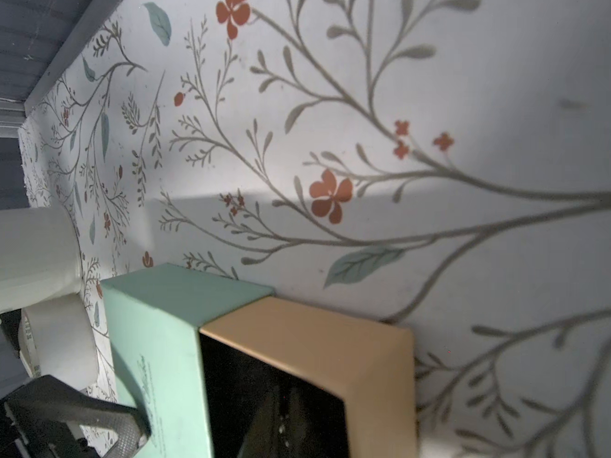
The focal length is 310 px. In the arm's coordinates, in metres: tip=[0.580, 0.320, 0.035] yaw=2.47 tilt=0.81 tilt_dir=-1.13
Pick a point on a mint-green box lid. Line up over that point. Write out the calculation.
Mint-green box lid: at (163, 300)
Going straight down, the gripper lands at: (323, 380)
Offset right in the image: about -0.057 m
Offset up in the image: about 0.020 m
Image right, in the arm's axes = (cos(yaw), sin(yaw)) = (cos(2.47), sin(2.47)) = (-0.783, 0.622)
Image up, in the arm's axes = (-sin(yaw), cos(yaw)) = (-0.622, -0.783)
Move = offset right * image right + offset up * image up = -0.057 * (-0.783, 0.622) + 0.020 * (-0.622, -0.783) = (0.032, -0.051) m
Target = tip + move = (0.580, 0.320) + (0.032, -0.051) = (0.612, 0.269) m
Distance to move = sqrt(0.032^2 + (-0.051)^2) = 0.060 m
Lined up before the move (within 0.02 m)? 0.060 >= 0.02, so no
